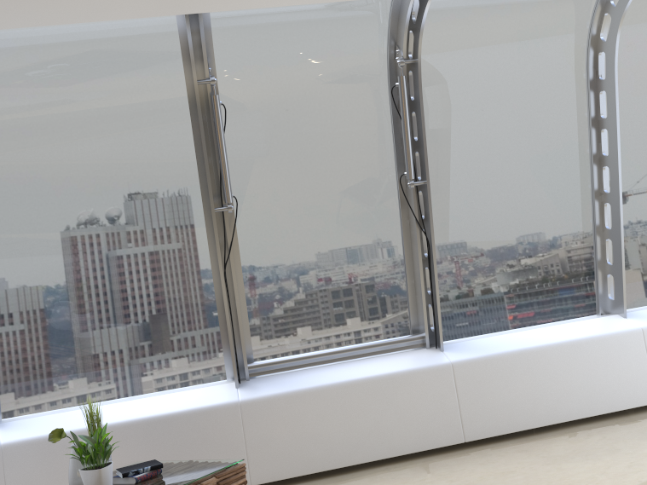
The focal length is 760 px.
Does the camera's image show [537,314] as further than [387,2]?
Yes

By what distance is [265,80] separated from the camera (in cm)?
538

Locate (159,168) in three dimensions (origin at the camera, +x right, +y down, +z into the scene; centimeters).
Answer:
(-116, -53, 541)

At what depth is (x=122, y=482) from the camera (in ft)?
13.8

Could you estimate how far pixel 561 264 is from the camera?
20.0 ft

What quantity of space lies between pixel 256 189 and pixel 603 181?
9.05 ft

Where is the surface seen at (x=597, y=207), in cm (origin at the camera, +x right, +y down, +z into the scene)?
(222, -28, 601)

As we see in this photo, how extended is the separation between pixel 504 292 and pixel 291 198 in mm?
1897

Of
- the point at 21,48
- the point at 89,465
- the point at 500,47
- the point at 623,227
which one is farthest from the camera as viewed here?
the point at 623,227

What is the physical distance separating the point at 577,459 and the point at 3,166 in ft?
13.9

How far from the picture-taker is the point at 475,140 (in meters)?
5.76

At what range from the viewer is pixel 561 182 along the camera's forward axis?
594cm

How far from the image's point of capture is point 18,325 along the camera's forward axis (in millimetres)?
5469

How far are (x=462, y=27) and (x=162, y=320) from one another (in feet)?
10.1

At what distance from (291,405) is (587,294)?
104 inches

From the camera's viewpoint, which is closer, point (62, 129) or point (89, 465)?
point (89, 465)

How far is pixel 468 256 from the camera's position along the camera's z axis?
593cm

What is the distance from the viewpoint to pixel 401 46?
17.2 ft

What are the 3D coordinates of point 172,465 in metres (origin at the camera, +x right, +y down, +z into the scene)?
(-0.87, 1.29, 4.48)

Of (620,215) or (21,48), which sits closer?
(21,48)

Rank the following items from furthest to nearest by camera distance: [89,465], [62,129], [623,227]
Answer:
[623,227], [62,129], [89,465]

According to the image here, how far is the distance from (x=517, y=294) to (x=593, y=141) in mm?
1367

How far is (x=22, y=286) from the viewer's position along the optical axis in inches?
213
